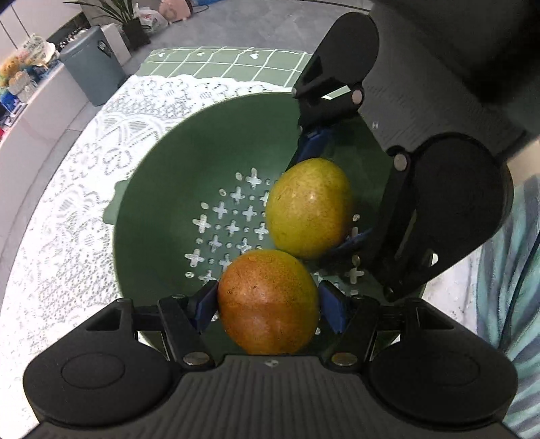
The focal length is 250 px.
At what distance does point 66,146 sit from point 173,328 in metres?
1.402

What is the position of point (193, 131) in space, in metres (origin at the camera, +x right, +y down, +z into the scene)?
(-0.059, -0.072, 0.177)

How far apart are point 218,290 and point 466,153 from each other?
0.135 meters

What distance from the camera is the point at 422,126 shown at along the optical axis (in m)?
0.080

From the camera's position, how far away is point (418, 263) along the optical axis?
0.097m

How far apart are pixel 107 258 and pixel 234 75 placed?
286mm

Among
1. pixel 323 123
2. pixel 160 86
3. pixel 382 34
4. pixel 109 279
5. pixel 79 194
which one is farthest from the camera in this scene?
pixel 160 86

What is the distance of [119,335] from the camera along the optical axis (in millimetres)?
62

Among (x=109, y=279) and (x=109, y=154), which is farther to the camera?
(x=109, y=154)

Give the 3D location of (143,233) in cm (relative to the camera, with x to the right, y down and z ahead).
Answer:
(-8.9, 0.5, 16.1)

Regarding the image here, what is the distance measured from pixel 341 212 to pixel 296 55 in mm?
301

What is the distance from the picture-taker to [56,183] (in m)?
0.274

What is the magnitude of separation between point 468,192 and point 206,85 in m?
0.340

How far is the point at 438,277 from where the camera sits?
186 mm

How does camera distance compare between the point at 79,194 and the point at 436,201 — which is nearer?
the point at 436,201

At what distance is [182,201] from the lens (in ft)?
0.659

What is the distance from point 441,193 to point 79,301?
31.8 centimetres

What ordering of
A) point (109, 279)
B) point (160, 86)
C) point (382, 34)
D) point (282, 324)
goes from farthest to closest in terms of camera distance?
point (160, 86), point (109, 279), point (282, 324), point (382, 34)

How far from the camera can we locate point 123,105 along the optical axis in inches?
12.44

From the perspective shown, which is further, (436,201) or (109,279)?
(109,279)

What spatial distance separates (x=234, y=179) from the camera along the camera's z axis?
23.0cm

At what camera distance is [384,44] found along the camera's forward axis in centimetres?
8.2

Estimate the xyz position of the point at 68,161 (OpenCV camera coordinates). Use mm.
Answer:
(-313, -99, 286)
